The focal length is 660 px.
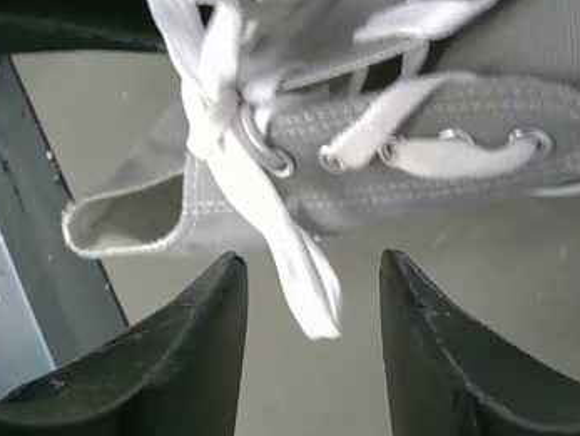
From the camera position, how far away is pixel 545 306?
19.4cm

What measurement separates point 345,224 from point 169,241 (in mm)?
67

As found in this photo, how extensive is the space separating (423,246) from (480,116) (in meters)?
0.091

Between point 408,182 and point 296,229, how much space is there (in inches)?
1.31

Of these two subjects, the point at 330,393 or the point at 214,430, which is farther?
the point at 330,393

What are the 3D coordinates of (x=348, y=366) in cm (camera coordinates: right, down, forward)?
(2.4, 5.9, 26.5)

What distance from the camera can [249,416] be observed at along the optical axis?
1.076ft

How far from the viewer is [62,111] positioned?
1.302 feet

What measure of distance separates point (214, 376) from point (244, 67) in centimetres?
10.2

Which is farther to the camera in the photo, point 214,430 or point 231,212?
point 231,212

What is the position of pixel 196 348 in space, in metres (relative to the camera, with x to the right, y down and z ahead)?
(-0.013, 0.018, 0.093)

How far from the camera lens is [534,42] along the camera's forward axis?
13.0 cm

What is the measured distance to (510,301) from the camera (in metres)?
0.202

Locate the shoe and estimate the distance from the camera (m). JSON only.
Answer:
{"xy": [530, 24], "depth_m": 0.130}

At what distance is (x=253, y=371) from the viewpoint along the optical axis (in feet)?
1.037

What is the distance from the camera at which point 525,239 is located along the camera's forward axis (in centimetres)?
19.3

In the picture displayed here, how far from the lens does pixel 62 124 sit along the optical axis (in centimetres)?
40.1

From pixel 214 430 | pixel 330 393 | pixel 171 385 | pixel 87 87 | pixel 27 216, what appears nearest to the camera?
pixel 171 385
